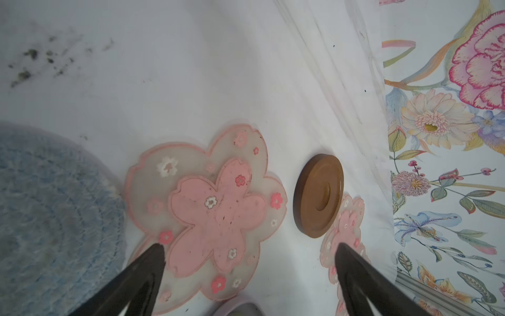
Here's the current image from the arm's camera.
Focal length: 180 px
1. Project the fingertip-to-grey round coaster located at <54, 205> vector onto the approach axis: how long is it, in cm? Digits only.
1.0
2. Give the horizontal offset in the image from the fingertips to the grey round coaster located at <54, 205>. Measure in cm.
left by 9.9
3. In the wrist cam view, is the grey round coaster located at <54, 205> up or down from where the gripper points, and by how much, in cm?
up by 2.5
